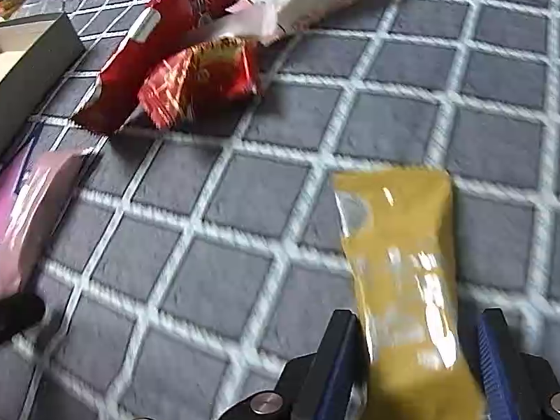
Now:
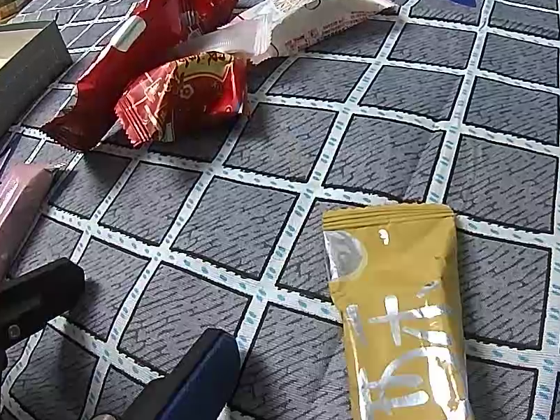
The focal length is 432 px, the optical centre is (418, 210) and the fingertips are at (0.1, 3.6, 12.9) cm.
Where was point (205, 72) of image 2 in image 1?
[219, 57]
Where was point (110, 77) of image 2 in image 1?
[131, 67]
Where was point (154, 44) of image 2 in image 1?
[169, 33]
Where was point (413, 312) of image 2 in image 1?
[413, 262]
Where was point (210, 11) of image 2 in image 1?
out of view
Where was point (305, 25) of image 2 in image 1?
[308, 5]
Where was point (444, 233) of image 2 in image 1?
[440, 194]
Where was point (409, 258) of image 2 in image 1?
[409, 216]
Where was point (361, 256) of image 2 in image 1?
[368, 214]
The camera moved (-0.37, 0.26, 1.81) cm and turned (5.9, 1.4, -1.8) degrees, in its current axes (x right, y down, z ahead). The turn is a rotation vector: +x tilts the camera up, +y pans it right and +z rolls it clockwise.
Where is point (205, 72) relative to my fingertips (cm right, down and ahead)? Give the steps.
Match in image 1: (219, 57)
Lens distortion: too large to triangulate
Estimated depth ≈ 14.8 cm
Right of the camera ≈ -8.3 cm
Down from the camera ≈ -5.4 cm
From the fingertips = (right, down, depth) − fingertips = (-8.3, -5.4, 14.8) − (0.1, 3.6, 12.9) = (-8.4, -9.0, 1.9) cm
Between the fingers? no
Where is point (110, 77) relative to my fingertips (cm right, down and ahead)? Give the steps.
Match in image 1: (131, 67)
Lens distortion: too large to triangulate
Estimated depth ≈ 13.8 cm
Right of the camera ≈ -12.6 cm
Down from the camera ≈ -5.5 cm
From the fingertips = (right, down, depth) − fingertips = (-12.6, -5.5, 13.8) − (0.1, 3.6, 12.9) = (-12.7, -9.1, 0.9) cm
Between the fingers? no
